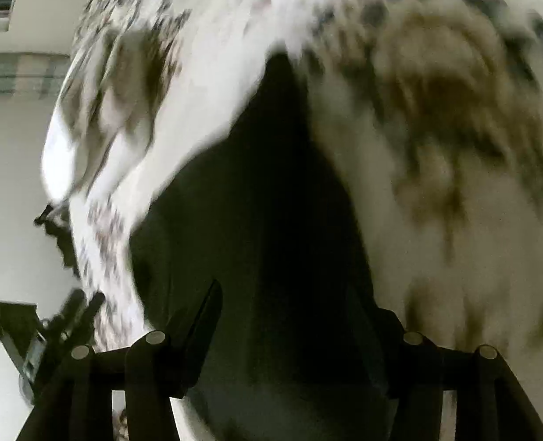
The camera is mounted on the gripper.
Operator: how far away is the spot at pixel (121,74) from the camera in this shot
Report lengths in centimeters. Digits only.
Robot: 29.7
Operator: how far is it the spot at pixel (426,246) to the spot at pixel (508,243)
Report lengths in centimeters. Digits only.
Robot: 6.0
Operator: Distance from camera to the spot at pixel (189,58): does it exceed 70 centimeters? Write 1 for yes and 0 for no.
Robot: 0
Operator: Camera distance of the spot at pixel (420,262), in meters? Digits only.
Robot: 0.166
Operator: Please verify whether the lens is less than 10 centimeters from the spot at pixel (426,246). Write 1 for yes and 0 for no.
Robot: 0
